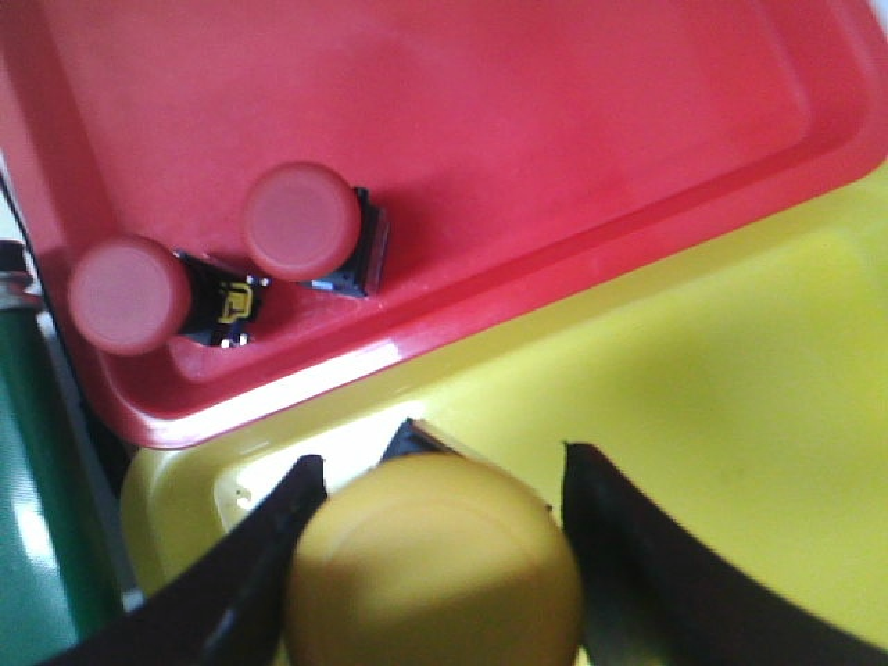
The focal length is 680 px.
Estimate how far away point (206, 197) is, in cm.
29.6
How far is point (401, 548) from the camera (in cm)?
8.5
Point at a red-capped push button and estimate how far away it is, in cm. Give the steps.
Position in the image: (303, 208)
Edge pixels: (302, 163), (302, 280)
Size in the image = 280 - 163 = 117 px
True size ≈ 3.7 cm
Distance = focal length · true size / size in the image = 680 · 3.7 / 117 = 21.5 cm
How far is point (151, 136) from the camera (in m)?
0.30
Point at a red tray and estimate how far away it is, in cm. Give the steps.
Position in the image: (547, 146)
Edge pixels: (29, 224), (743, 224)
Size in the image = 743 - 29 = 714 px
True size ≈ 27.0 cm
Distance = focal length · true size / size in the image = 680 · 27.0 / 714 = 25.7 cm
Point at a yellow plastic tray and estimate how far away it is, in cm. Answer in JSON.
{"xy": [723, 368], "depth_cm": 27.5}
